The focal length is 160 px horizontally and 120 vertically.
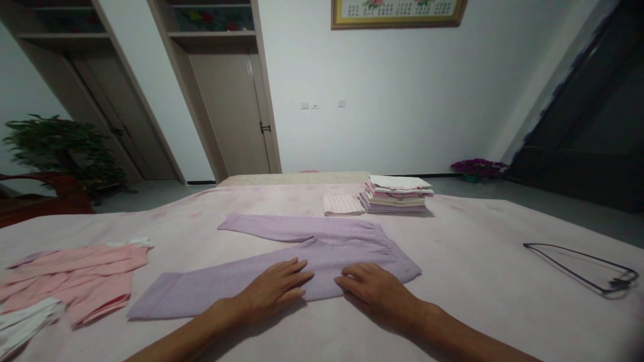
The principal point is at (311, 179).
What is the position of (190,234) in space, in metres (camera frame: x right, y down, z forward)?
(-0.399, 0.243, 0.519)

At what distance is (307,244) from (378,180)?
0.37 m

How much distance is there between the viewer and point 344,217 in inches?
22.53

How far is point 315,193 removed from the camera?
793 mm

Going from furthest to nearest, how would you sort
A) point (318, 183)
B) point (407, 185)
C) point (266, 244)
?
point (318, 183)
point (407, 185)
point (266, 244)

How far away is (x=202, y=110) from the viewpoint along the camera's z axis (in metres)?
1.71

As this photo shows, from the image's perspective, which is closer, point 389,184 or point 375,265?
point 375,265

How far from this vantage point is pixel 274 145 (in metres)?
1.93

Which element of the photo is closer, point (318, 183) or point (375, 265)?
point (375, 265)

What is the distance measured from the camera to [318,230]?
1.650 ft

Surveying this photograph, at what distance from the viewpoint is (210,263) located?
39.5 cm

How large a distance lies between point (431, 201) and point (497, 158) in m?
2.34

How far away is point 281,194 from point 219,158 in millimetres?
1671

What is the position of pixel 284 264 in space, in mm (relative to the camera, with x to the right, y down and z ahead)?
(-64, 272, 375)

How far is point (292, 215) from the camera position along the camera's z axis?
59.9cm

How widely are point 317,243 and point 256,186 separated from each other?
60.9 centimetres

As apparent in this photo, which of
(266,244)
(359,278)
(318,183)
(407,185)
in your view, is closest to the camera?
(359,278)

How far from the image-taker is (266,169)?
231.6 centimetres

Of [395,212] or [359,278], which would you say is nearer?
[359,278]

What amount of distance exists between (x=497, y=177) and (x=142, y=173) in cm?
475.1

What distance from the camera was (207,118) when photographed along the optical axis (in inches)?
70.19

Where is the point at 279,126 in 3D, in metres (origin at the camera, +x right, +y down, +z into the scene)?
(-0.624, -1.330, 3.020)

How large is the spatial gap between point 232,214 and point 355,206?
48.8 cm
